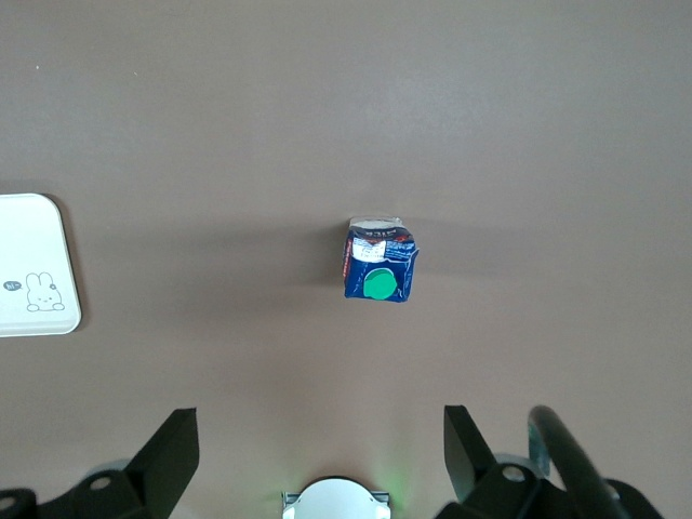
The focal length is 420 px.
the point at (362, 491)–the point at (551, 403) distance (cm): 35.0
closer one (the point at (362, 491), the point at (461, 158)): point at (461, 158)
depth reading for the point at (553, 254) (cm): 62.0
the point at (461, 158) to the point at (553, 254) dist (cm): 20.1
